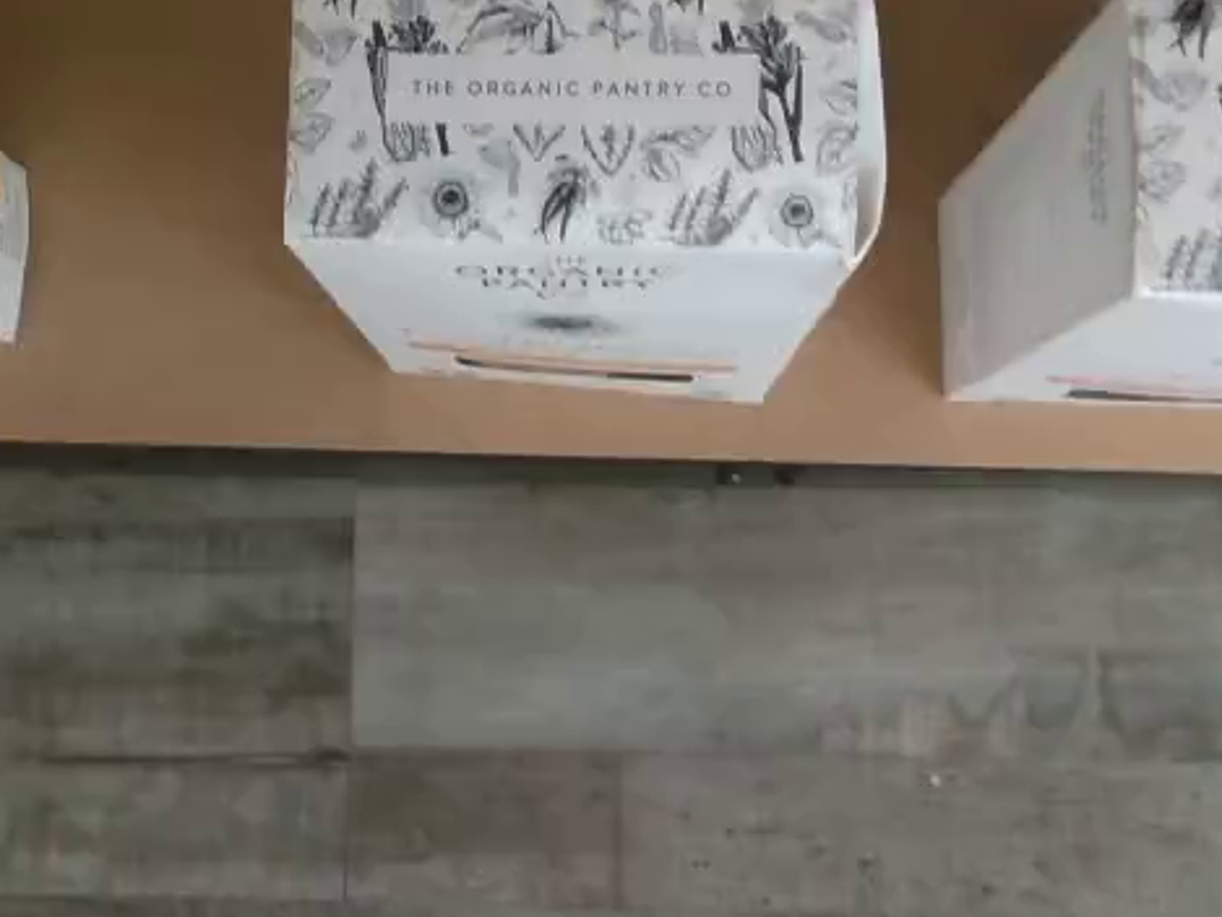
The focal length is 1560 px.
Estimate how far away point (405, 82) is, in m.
0.326
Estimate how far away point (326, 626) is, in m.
0.570
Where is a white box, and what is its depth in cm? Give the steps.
Pixel: (577, 175)
Edges: (290, 162), (880, 192)
Apparent span = sqrt((880 - 290)^2 + (192 - 162)^2) = 591 px
True span ≈ 12.2 cm
Depth = focal length * true span / apparent span = 1560 * 12.2 / 591 = 32.2 cm
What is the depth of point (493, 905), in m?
0.553
